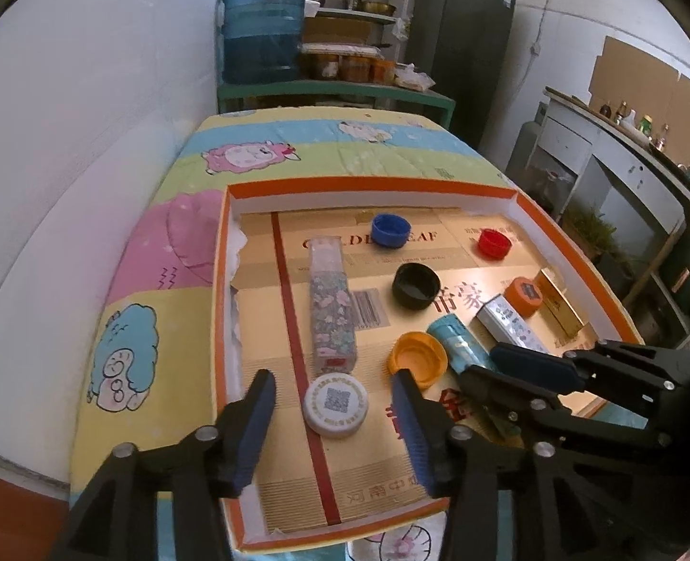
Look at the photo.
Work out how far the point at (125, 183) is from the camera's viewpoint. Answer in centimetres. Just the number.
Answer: 20.8
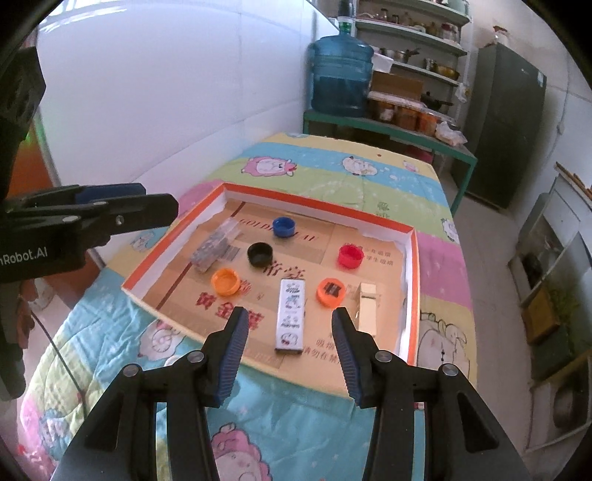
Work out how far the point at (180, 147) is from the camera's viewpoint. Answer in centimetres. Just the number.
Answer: 34.7
